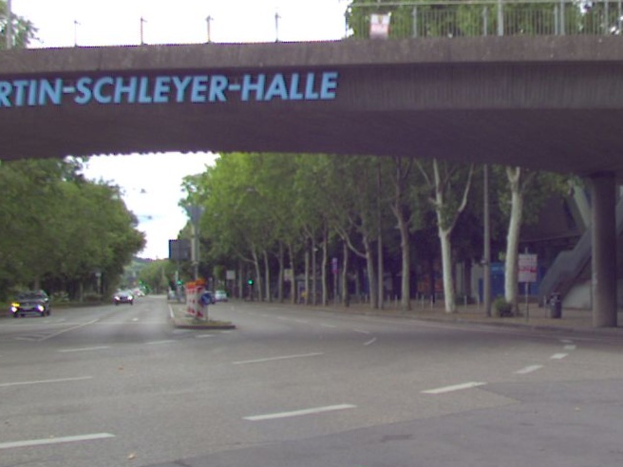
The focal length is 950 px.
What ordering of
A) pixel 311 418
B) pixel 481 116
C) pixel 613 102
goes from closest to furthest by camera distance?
pixel 311 418, pixel 613 102, pixel 481 116

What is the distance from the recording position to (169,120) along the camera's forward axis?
81.0 feet

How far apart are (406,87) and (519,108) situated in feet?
9.14

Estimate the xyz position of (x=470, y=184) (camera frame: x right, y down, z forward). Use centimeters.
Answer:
(912, -269, 5343)

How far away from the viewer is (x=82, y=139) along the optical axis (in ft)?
90.8

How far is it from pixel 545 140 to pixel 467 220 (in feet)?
121

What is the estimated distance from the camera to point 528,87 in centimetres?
2140

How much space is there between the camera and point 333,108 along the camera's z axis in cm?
2278

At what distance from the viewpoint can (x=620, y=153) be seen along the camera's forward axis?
28.7 meters

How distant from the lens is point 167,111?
23.4 meters

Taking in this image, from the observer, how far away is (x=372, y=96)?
72.6ft

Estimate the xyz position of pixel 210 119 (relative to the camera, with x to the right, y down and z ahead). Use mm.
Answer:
(-2488, -2791, 24341)

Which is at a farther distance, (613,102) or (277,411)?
(613,102)

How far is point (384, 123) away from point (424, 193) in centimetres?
2654

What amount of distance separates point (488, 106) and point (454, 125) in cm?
268

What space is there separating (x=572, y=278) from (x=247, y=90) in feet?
117

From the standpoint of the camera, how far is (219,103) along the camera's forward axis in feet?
74.9

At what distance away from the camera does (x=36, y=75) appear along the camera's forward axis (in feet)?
74.2

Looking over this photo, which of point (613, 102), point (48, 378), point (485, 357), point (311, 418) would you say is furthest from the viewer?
point (613, 102)

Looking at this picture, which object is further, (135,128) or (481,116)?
(135,128)

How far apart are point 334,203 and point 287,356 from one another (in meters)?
47.1

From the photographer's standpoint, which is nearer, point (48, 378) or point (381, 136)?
point (48, 378)

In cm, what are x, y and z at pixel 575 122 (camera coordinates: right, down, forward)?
(678, -275, 2380)
